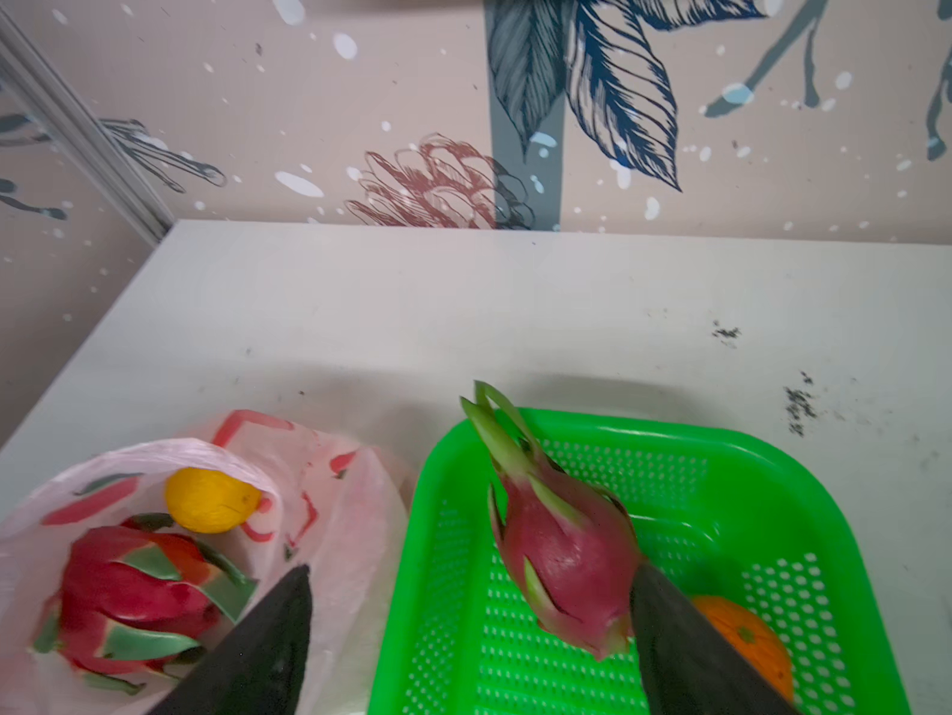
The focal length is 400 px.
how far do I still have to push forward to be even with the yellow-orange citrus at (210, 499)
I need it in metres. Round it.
0.18m
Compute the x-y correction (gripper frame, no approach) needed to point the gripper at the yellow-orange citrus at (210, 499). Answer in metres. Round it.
left 0.22m, then down 0.16m
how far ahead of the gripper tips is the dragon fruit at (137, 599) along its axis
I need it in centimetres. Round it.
12cm
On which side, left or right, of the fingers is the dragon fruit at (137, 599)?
left
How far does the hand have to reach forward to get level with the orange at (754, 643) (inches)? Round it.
3in
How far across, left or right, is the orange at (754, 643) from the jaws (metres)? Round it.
right 0.16m
